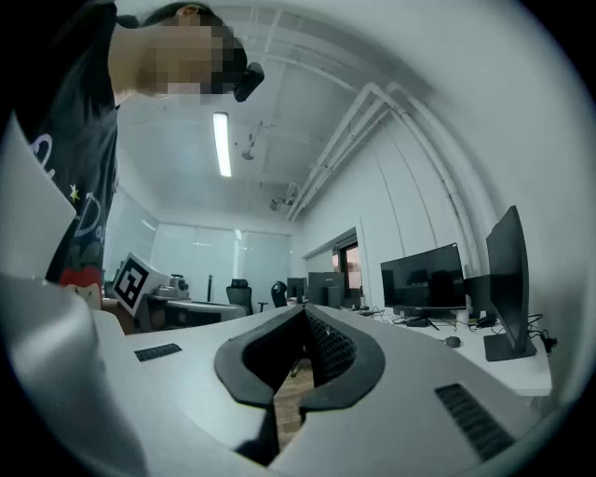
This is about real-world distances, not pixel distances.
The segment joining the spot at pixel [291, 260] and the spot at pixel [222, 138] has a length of 9.7 ft.
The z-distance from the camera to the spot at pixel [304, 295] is 7.9 ft.
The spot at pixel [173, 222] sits 9.3 ft from the camera.
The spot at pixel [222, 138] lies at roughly 5.1 ft from the camera.
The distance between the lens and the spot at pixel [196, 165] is 8.9 ft.
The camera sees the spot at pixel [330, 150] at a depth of 5.8 ft.
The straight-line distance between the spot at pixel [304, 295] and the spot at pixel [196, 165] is 12.7 ft.
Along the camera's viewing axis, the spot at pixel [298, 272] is 11.7 ft out.
